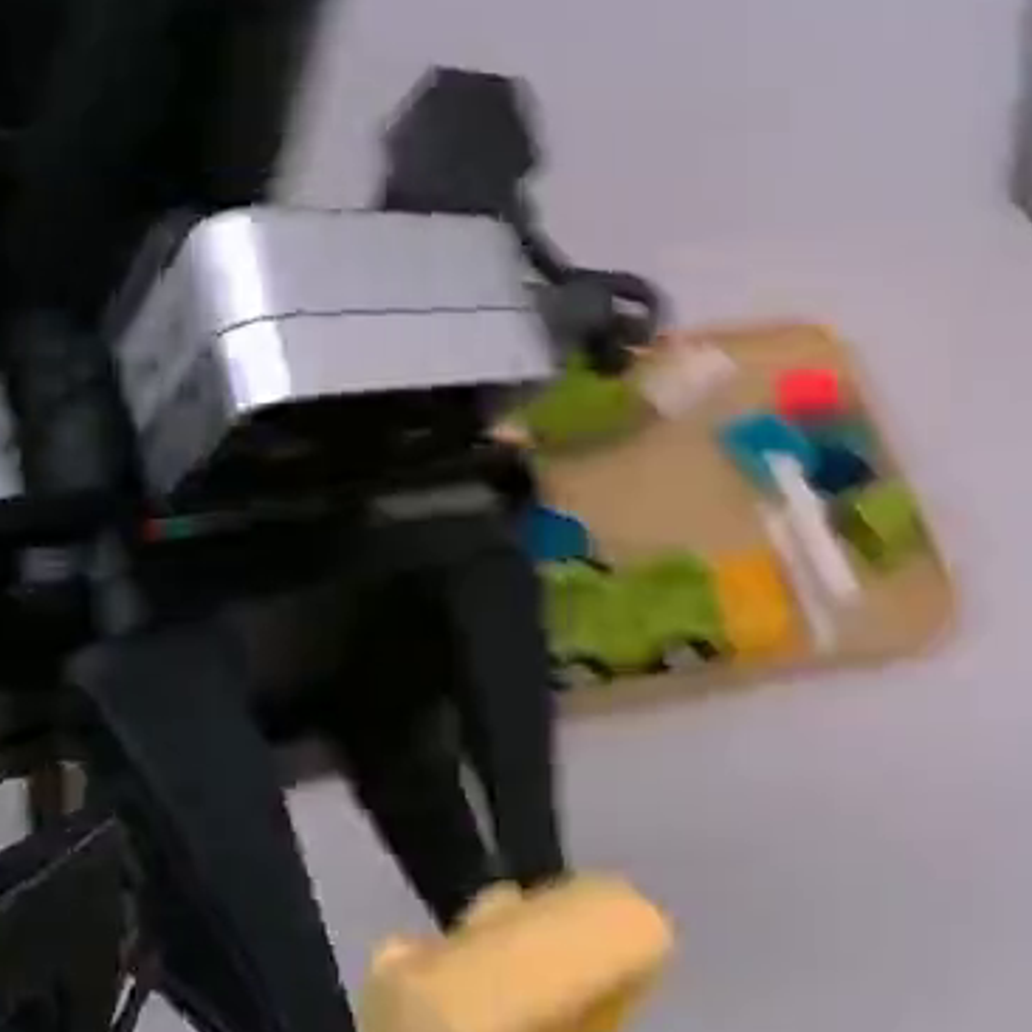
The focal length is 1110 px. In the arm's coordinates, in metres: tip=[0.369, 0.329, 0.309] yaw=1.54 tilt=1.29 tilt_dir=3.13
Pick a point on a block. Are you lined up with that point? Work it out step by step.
Block: pixel (483, 1019)
Going straight down, the gripper lands: below the picture
Offset right in the picture ≈ -0.025 m
Offset up in the picture ≈ 0.005 m
Picture right, in the arm's axes = (cos(yaw), sin(yaw)) = (cos(1.54), sin(1.54)) = (0.031, 1.000)
Picture up, in the arm's axes = (-sin(yaw), cos(yaw)) = (-1.000, 0.031)
Move = offset right × picture right + offset up × picture up = -0.025 × (0.031, 1.000) + 0.005 × (-1.000, 0.031) = (-0.006, -0.025) m
Goal = tip + move = (0.369, 0.329) + (-0.006, -0.025) = (0.363, 0.304) m
Distance to move = √((-0.006)² + (-0.025)²) = 0.026 m
Lined up (within 0.02 m)? 0.026 ≥ 0.02, so no
